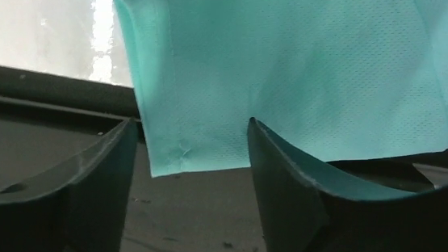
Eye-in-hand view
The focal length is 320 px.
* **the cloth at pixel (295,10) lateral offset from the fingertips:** 43 mm to the right
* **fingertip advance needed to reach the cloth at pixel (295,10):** 26 mm
